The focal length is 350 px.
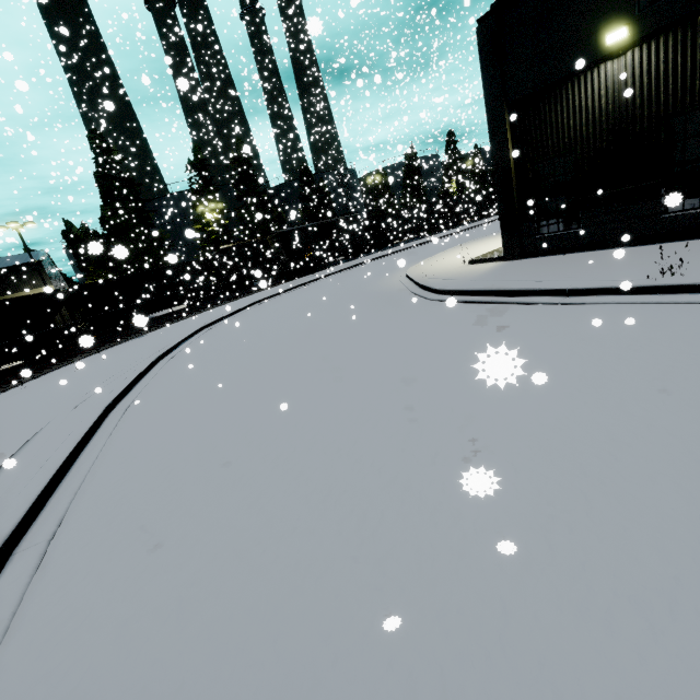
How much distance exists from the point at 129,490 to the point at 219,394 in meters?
3.26

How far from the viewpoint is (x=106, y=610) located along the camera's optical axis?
321 centimetres

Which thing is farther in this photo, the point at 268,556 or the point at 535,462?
the point at 535,462

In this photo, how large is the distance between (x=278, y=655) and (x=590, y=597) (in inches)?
85.2

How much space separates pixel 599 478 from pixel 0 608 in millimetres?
5925

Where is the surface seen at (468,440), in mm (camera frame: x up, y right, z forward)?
(-1090, 1433, 4227)

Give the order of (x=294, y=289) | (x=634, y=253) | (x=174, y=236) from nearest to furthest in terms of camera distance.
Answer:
(x=634, y=253) < (x=294, y=289) < (x=174, y=236)

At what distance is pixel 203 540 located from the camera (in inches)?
147

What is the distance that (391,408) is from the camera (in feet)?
17.8

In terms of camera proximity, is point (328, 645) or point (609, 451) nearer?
point (328, 645)

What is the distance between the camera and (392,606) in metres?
2.59

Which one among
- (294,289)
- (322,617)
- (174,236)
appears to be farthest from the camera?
(174,236)

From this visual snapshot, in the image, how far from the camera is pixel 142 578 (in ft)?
11.3

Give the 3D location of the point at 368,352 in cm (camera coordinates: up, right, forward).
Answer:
(-6, 43, 829)

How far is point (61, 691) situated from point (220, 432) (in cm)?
377

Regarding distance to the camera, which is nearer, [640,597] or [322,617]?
[640,597]

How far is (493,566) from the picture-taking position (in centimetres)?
268

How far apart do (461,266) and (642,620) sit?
1479 cm

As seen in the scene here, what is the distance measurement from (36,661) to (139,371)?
10.1 meters

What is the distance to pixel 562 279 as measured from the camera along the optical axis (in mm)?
8914

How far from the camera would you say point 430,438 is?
444 cm

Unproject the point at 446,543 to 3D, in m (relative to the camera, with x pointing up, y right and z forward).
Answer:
(-1.64, 0.82, 2.96)

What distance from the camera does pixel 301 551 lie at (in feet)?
10.7
